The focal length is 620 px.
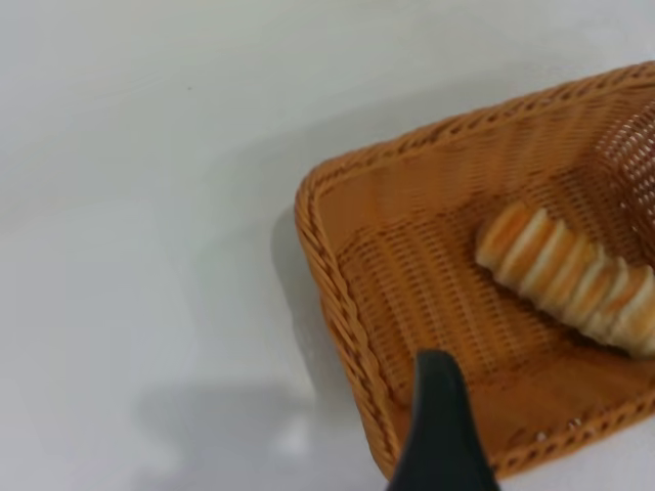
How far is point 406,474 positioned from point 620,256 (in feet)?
1.410

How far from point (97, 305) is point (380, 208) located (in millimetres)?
201

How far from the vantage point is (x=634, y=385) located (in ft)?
0.359

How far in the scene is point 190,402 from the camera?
0.416m

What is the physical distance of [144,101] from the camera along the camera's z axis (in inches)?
18.26

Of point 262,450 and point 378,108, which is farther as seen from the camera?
point 378,108

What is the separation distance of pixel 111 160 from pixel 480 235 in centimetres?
26.5

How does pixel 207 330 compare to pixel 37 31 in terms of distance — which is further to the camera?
pixel 37 31

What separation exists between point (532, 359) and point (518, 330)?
0.022 metres

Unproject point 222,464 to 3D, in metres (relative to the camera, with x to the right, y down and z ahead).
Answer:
(-0.072, 0.138, 0.409)

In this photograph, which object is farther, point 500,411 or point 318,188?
point 318,188

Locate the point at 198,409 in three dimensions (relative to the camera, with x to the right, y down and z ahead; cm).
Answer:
(-9.0, 10.4, 41.6)

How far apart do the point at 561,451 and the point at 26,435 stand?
39.1cm

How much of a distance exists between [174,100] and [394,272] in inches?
8.14

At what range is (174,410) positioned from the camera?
41.4cm

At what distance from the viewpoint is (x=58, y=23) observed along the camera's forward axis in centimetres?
46.8

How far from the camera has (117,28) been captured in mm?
475

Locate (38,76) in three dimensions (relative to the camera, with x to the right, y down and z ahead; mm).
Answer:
(-213, -128, 456)

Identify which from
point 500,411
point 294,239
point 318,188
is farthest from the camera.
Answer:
point 294,239

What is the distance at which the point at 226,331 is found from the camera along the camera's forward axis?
0.431 metres

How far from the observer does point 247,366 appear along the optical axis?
1.401 ft

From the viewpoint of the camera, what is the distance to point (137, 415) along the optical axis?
1.343 feet

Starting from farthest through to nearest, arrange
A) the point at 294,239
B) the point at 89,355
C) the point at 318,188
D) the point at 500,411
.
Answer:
the point at 294,239, the point at 89,355, the point at 318,188, the point at 500,411
